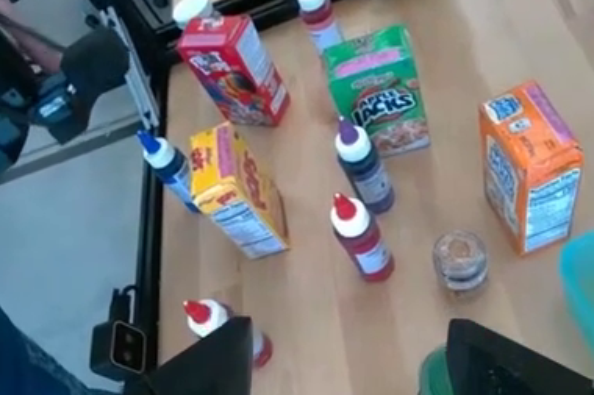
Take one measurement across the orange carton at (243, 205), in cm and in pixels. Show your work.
True size: about 13.6 cm
Endpoints: (193, 136), (278, 252)
Size in pixels = sqrt((278 - 193)^2 + (252 - 136)^2) = 144 px
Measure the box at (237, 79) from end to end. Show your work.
True size: about 12.6 cm
Endpoints: (205, 19), (261, 124)
Size in pixels = sqrt((261 - 205)^2 + (124 - 19)^2) = 119 px
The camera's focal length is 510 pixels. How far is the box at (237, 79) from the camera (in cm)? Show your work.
Depth = focal length * true size / size in pixels = 510 * 12.6 / 119 = 54.0 cm
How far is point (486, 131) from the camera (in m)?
0.372
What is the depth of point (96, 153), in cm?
205.7
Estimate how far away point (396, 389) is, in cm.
40.9
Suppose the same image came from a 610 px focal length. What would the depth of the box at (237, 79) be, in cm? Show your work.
Depth = focal length * true size / size in pixels = 610 * 12.6 / 119 = 64.6 cm
